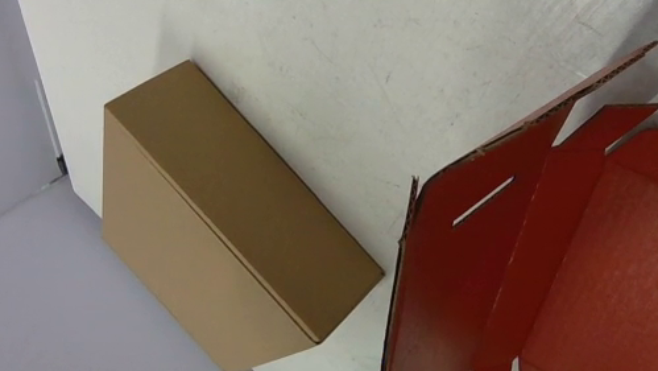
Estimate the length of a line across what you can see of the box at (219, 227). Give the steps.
Real span ≈ 17.6 cm
Endpoints: (107, 104), (321, 340)
Apparent span = √((321 - 107)² + (340 - 104)²) = 319 px
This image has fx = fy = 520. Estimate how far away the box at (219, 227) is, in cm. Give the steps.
Distance from the camera = focal length · real span / apparent span = 520 · 17.6 / 319 = 28.7 cm
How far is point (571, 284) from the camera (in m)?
0.207
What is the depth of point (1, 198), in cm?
70.2
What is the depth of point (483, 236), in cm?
14.7
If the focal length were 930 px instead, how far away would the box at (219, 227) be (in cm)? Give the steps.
Distance from the camera = focal length · real span / apparent span = 930 · 17.6 / 319 = 51.3 cm
